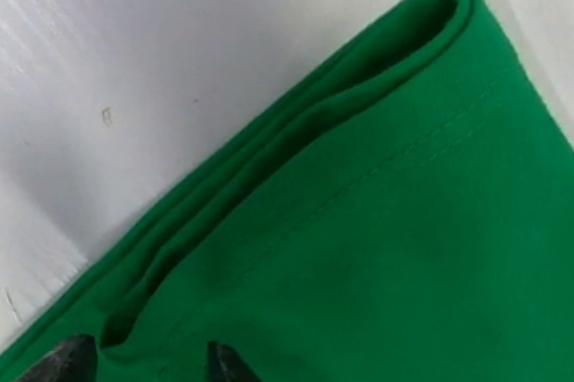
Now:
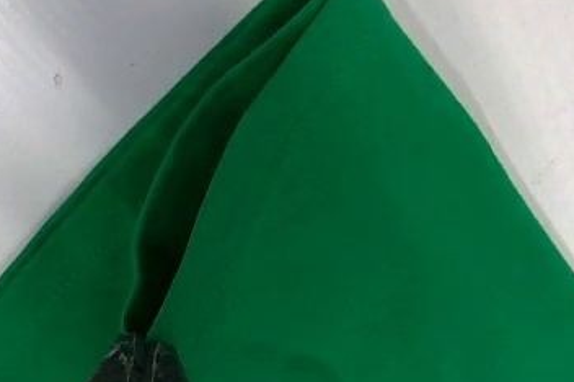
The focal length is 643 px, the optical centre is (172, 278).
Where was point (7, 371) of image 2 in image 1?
out of view
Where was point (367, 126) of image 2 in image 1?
[465, 186]
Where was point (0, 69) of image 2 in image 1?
[40, 99]
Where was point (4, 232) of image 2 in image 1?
[32, 282]
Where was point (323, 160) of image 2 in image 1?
[409, 222]
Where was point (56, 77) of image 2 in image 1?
[104, 111]
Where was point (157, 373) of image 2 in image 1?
on the gripper
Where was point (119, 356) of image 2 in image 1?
on the gripper
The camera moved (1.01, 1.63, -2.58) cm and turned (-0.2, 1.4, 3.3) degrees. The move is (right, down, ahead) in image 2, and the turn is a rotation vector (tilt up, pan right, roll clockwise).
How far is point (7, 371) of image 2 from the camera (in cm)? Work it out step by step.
Same point in image 1: out of view, so can't triangulate
Depth by eye ≈ 21.2 cm
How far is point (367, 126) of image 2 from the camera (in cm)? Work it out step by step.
Same point in image 1: (465, 186)
Lens distortion: small
With the camera's turn undone = (465, 186) rotated by (0.2, -1.4, -3.3) degrees = (441, 169)
Parallax in x = 441 − 367 = 74 px
Pixels from centre = 441 − 172 = 269 px
Depth = (focal length × move right − pixels from centre × move ahead) / parallax = (643 × 1.01 − 269 × (-2.58)) / 74 = (649.43 − (-694.02)) / 74 = 1343.45 / 74 = 18.2 cm
